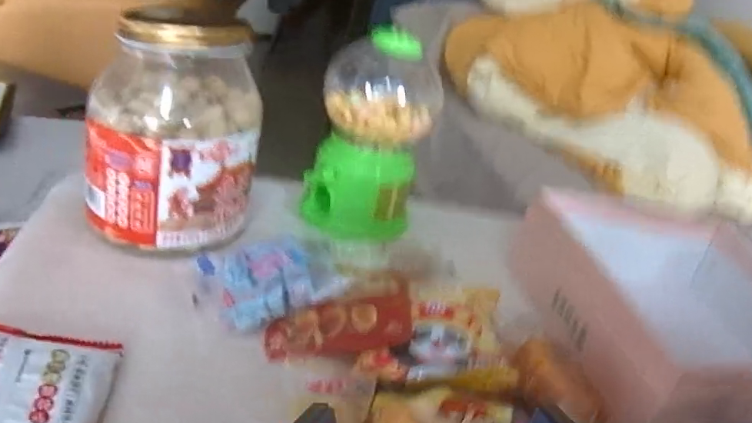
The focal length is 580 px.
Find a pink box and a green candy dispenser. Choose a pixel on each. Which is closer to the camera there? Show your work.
Pink box: at (692, 335), depth ≈ 42.3 cm
Green candy dispenser: at (380, 85), depth ≈ 37.9 cm
Comparison: 37.9 < 42.3
Closer to the camera: green candy dispenser
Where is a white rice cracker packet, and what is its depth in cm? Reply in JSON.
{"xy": [17, 411], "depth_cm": 18.3}
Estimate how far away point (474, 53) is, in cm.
116.7
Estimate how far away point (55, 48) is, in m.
1.201
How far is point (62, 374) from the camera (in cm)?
21.0
